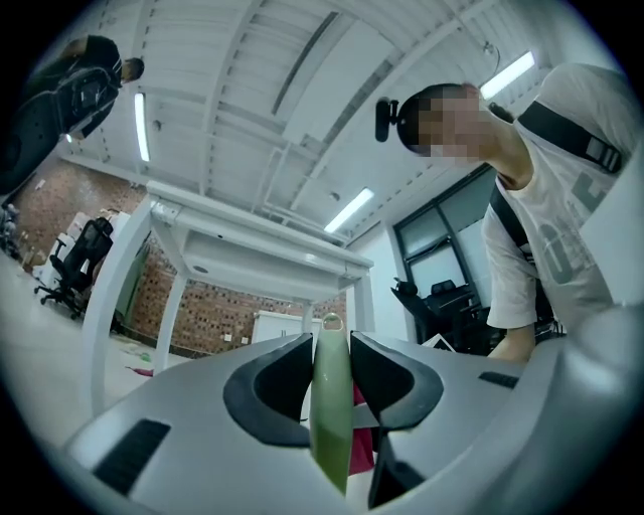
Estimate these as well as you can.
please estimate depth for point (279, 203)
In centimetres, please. About 295.5 cm
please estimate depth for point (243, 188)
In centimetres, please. About 259.5 cm
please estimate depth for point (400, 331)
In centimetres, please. About 203.6 cm
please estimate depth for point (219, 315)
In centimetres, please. About 186.2 cm
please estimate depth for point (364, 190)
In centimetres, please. About 220.0 cm
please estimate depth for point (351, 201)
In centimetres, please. About 239.7 cm
